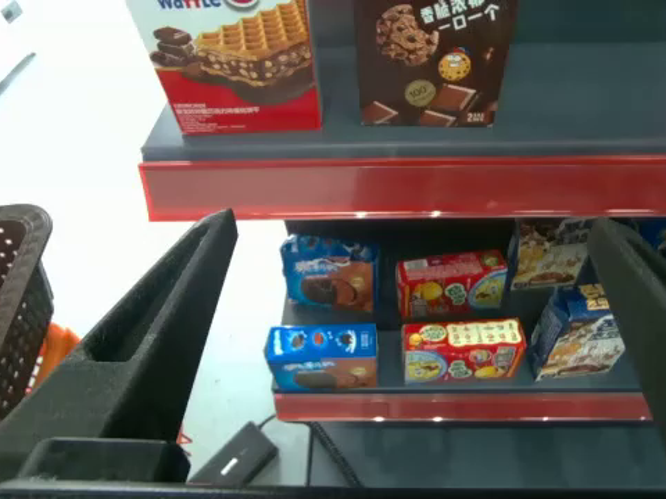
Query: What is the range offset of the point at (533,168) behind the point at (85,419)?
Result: 17.0 cm
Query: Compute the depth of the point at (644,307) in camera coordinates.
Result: 9.2 cm
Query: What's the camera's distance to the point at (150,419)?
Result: 8.2 cm
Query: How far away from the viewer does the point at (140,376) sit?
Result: 7.9 cm
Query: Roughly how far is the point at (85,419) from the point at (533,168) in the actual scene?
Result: 23.6 cm
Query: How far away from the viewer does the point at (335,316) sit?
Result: 59.1 cm
